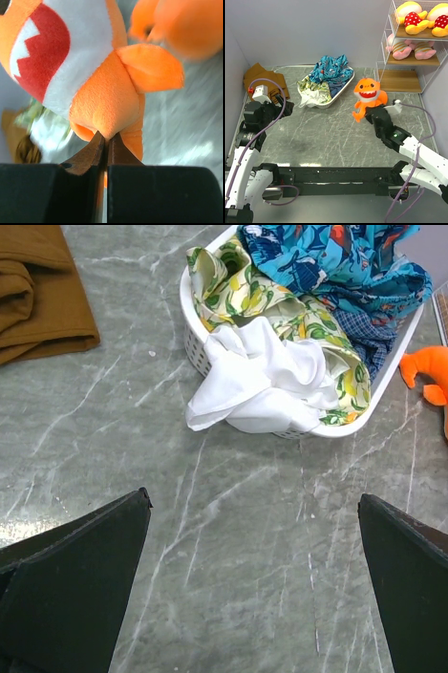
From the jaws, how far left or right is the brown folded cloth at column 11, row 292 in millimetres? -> Left by 205 mm.
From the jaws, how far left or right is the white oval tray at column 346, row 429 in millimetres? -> Right by 84 mm.
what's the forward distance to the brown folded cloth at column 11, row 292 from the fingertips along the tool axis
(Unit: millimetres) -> About 210 mm.
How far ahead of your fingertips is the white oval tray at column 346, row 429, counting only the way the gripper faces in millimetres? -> About 186 mm.
